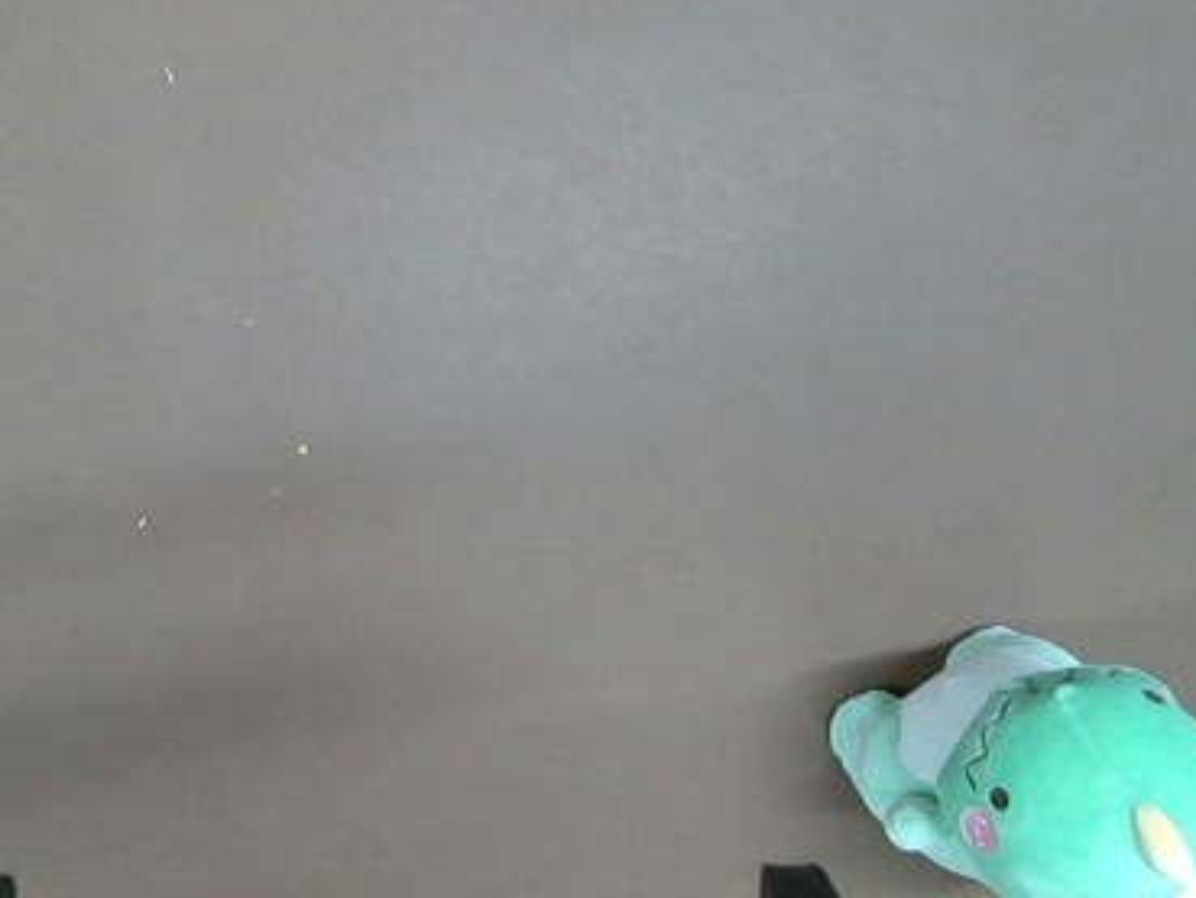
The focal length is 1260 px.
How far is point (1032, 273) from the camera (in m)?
0.580
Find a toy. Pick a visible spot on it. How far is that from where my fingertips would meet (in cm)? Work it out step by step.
Where the fingertips would meet: pixel (391, 893), depth: about 16.4 cm
Toy: pixel (1045, 773), depth: about 43.8 cm
Ahead = object depth - fingertip depth = 43.8 - 16.4 = 27.4 cm
Right of the fingertips: about 21.1 cm
Down from the fingertips: about 5.8 cm
Distance = sqrt(ahead^2 + right^2 + down^2) = sqrt(27.4^2 + 21.1^2 + 5.8^2) = 35.1 cm
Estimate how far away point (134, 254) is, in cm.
56.3
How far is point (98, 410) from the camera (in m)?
0.570
